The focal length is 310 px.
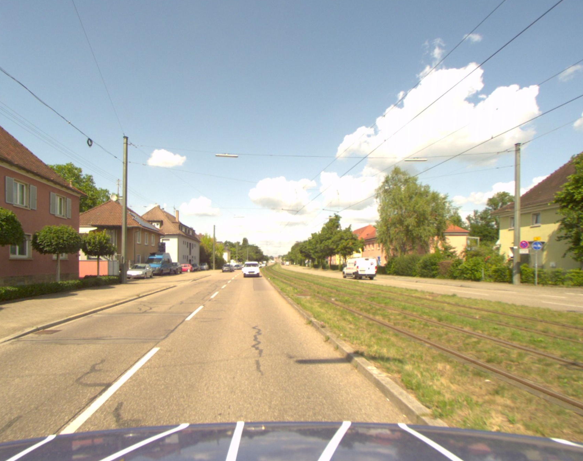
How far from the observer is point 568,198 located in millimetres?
25483

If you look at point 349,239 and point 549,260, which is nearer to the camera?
point 549,260

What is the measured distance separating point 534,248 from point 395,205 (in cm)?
1716

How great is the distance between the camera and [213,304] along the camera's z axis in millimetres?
12471

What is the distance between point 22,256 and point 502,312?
74.5 feet

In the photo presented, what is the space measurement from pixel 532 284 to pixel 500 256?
10527mm

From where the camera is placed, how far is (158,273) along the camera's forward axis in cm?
3295

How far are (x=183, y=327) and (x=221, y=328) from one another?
106 cm

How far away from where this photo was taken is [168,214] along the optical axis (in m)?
60.0

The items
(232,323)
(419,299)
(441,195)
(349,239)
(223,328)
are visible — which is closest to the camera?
(223,328)

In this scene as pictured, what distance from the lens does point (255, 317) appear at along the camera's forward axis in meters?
8.78

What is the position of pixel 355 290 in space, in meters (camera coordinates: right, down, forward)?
(3.19, 3.25, 17.20)

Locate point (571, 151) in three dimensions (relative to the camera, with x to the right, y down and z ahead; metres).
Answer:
(18.92, -5.16, 26.10)

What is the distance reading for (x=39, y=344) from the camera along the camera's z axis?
5.94 m

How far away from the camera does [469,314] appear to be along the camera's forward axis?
10472 millimetres

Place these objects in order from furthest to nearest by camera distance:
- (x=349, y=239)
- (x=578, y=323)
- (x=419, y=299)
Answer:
(x=349, y=239) → (x=419, y=299) → (x=578, y=323)

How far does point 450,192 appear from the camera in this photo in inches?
1863

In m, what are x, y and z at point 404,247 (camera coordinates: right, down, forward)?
(15.68, 2.71, 48.93)

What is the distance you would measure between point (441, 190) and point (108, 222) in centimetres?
4243

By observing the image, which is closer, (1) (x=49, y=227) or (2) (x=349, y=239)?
(1) (x=49, y=227)

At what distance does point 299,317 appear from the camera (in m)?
8.75

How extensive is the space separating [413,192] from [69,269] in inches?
1649

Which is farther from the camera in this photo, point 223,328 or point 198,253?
point 198,253
